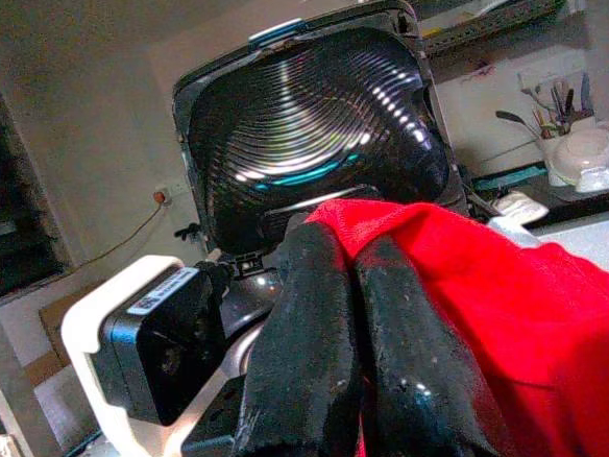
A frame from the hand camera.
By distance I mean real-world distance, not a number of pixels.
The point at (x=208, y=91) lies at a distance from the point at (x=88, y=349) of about 63 centimetres.
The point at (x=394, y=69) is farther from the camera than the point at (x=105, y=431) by 49 centimetres.
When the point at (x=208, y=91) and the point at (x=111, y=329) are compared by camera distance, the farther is the point at (x=208, y=91).
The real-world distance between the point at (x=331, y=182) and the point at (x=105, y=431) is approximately 55 centimetres.
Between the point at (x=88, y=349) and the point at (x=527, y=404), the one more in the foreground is the point at (x=527, y=404).
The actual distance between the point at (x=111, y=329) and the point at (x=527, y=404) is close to 11 centimetres.
